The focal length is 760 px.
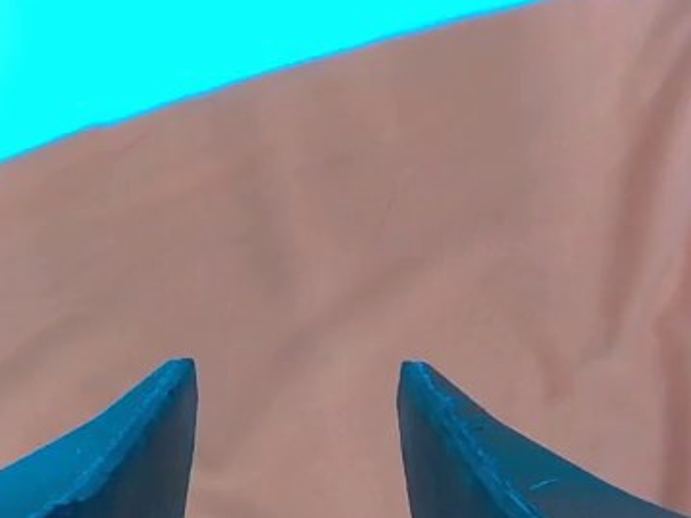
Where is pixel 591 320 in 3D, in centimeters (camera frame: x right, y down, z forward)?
(9.8, 2.5, 30.8)

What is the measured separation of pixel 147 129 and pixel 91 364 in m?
0.105

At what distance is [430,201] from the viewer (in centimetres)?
31.6

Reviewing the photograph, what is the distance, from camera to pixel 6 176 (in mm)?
326

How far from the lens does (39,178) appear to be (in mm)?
325

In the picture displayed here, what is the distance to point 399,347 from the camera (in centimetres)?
31.4

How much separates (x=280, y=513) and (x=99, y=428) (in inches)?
8.87

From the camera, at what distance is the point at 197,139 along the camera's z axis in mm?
321

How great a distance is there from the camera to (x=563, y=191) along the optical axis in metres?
0.311

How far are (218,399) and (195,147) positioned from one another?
108 mm

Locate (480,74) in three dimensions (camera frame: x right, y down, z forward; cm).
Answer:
(5.4, -7.6, 31.4)

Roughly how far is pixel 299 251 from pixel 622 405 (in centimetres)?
14.5

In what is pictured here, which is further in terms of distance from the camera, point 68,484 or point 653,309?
point 653,309

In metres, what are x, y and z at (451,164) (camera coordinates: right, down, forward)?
(0.042, -0.039, 0.316)

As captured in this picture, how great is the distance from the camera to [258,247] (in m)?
0.318

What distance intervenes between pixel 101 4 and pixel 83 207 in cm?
8.8

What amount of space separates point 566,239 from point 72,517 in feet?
0.879

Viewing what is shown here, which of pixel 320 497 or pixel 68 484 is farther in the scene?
pixel 320 497

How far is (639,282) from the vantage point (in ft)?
1.008

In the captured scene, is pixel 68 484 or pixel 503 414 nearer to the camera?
pixel 68 484

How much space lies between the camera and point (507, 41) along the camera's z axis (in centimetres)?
31.3
